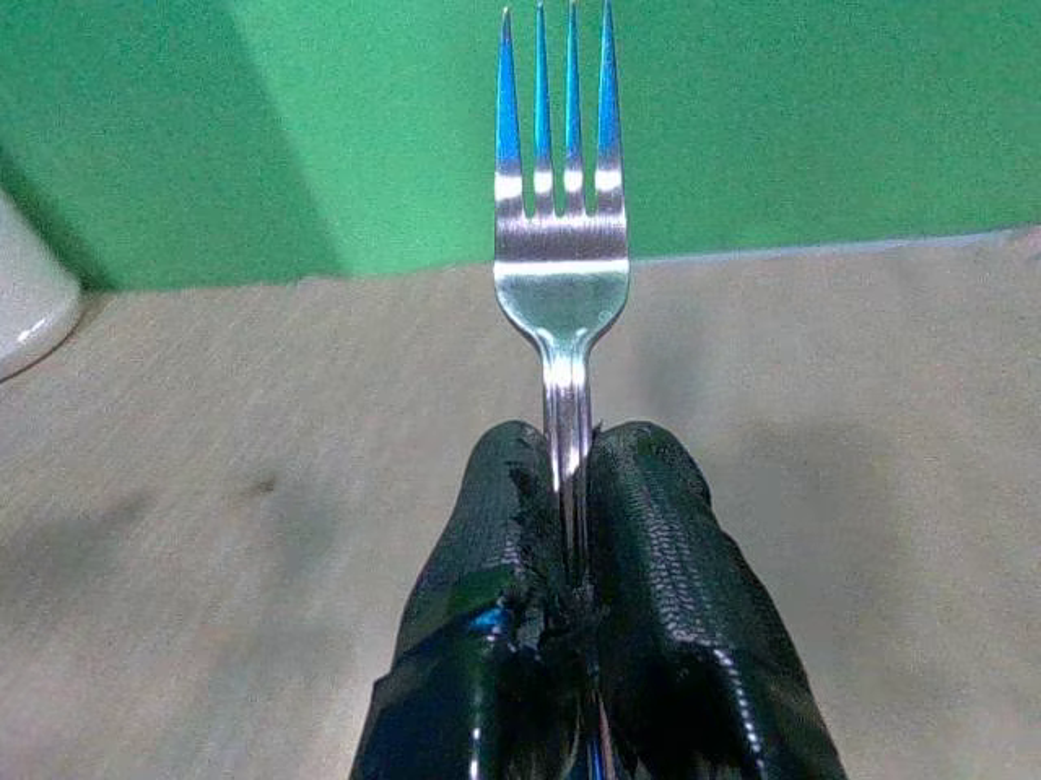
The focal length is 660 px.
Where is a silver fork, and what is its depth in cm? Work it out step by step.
Position in the image: (561, 264)
Endpoints: (496, 292), (627, 292)
Apparent size = 627 − 496 = 131 px
Actual size ≈ 2.2 cm
Distance = focal length × actual size ÷ apparent size = 660 × 2.2 ÷ 131 = 11.1 cm
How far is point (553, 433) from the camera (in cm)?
9.9
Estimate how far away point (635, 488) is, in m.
0.078
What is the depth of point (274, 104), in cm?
31.8
